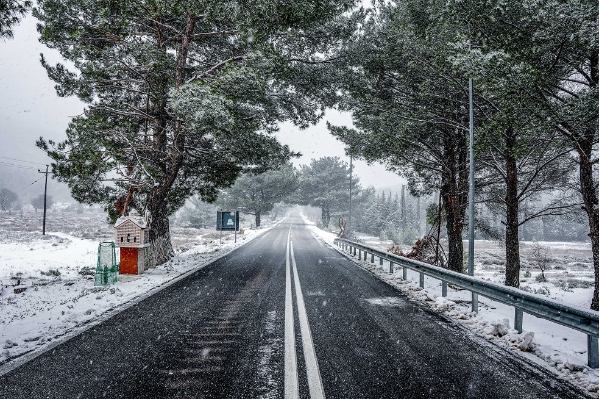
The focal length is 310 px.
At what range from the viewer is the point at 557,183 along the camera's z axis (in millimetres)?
12332

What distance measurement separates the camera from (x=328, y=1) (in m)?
5.72

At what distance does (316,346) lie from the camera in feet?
14.4

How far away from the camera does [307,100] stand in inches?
485

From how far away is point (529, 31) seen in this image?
7.80m

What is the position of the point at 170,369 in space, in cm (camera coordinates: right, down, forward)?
(-152, 199, 365)

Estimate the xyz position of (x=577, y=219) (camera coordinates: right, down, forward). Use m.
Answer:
(10.39, 0.72, 11.83)

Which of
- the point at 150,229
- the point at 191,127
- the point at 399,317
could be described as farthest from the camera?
the point at 150,229

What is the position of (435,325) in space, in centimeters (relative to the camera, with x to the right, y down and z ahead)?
(237, 219, 550)

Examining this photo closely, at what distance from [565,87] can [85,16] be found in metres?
15.4

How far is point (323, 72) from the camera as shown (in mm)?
11234

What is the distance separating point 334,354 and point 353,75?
32.6 ft

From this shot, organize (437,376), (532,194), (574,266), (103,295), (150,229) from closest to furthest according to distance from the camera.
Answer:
(437,376) → (103,295) → (150,229) → (532,194) → (574,266)

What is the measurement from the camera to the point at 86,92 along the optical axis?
11231 mm

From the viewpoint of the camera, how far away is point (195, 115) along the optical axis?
26.8 feet

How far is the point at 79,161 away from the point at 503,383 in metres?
12.2

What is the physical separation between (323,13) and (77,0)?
7913mm

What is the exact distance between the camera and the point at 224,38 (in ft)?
38.9

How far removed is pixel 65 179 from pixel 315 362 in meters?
11.8

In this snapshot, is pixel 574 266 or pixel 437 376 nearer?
pixel 437 376

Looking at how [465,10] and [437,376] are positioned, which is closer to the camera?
[437,376]

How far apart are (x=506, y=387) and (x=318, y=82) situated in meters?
10.3

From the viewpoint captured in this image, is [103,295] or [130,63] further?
[130,63]
